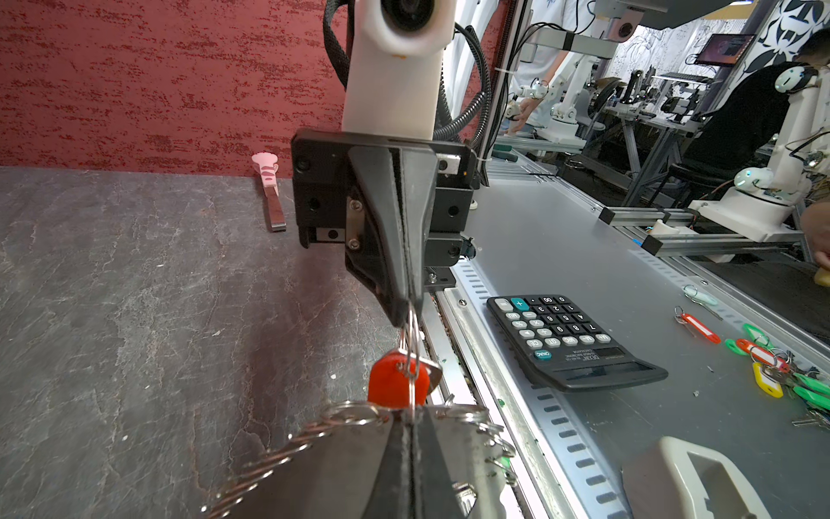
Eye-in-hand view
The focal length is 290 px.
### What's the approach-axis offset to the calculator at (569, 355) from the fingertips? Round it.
16 cm

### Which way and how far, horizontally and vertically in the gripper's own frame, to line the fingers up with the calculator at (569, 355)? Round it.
Right: 16 cm / down: 12 cm

